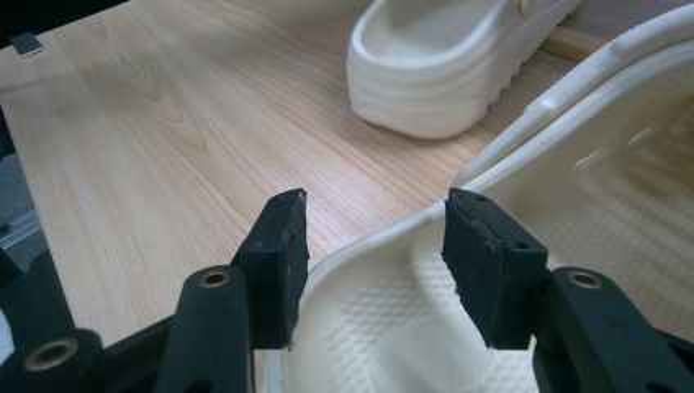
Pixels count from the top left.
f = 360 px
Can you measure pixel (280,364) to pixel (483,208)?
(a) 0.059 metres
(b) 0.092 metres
(a)

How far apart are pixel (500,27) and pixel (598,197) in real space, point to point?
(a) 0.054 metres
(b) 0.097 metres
(b)

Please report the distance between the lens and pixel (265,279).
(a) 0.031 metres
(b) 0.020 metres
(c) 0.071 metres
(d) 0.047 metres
(c)

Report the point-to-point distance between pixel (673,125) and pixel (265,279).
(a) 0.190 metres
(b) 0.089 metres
(a)

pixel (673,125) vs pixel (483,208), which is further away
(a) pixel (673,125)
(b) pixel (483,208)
(a)

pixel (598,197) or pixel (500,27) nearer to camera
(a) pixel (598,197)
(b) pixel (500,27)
(a)

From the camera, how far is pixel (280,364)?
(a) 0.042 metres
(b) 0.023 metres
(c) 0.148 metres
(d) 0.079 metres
(d)

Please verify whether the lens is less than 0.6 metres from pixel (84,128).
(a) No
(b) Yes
(b)

